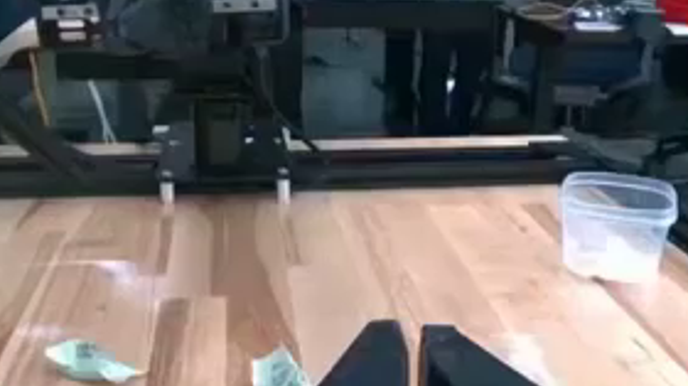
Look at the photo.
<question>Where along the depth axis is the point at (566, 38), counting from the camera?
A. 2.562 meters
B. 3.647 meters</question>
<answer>A.</answer>
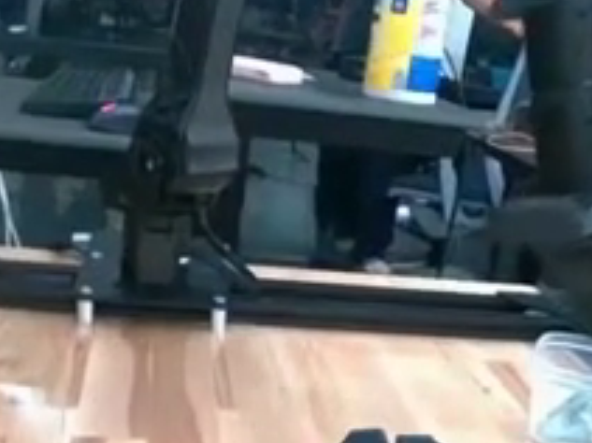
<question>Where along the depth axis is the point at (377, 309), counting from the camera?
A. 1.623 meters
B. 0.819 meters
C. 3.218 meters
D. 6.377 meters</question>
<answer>B.</answer>
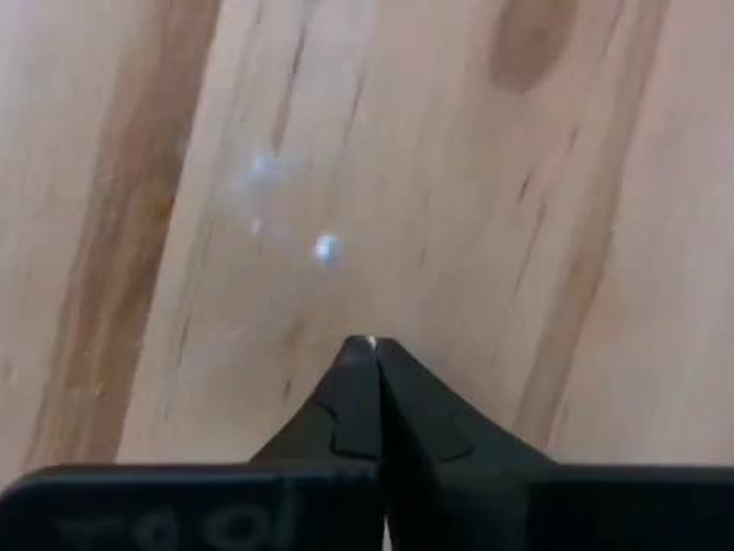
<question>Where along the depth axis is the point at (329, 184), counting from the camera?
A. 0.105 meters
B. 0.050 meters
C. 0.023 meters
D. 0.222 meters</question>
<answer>A.</answer>
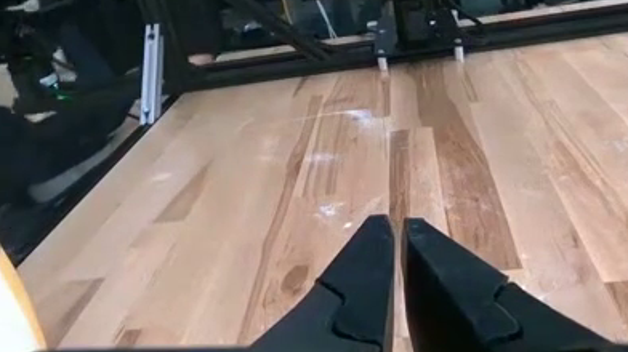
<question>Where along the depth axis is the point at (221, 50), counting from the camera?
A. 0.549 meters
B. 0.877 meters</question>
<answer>B.</answer>
